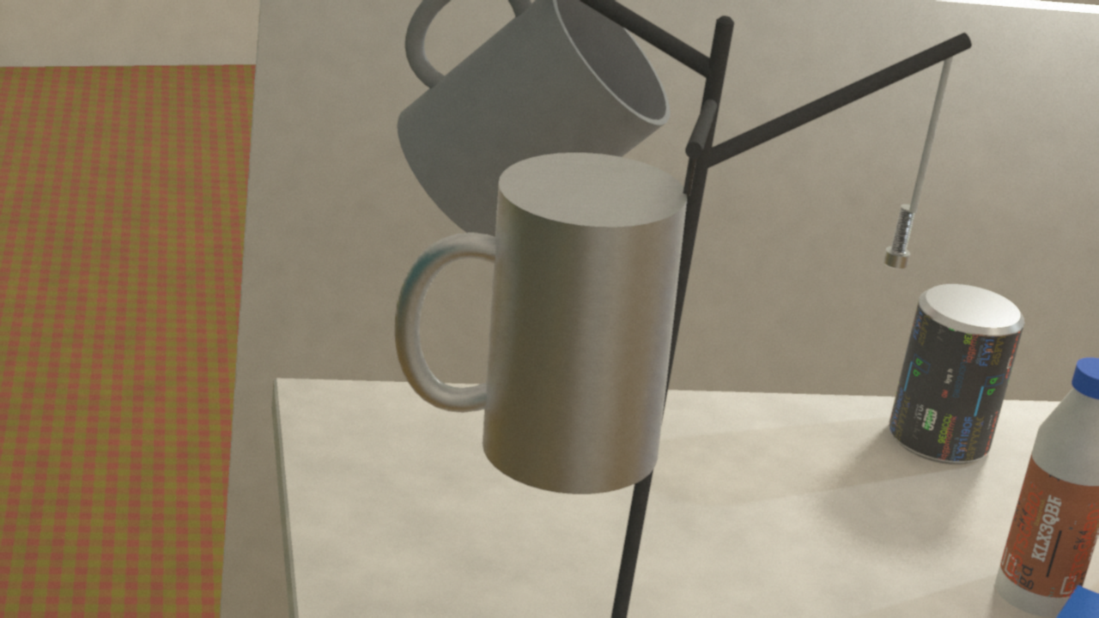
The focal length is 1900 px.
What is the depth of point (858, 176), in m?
1.64
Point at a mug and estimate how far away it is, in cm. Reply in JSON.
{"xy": [566, 320], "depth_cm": 69.4}
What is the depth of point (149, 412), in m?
2.72
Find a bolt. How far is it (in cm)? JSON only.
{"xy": [897, 250], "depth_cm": 96.7}
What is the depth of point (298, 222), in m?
1.57
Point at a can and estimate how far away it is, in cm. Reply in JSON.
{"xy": [956, 373], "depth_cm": 131.1}
